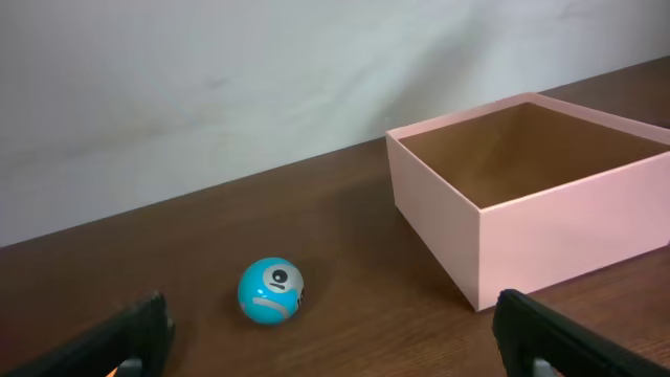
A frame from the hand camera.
What's the forward offset of the blue ball from the fingertips along the tool axis?

~15.3 cm.

Gripper needs to go left or right to reach the blue ball?

Left.

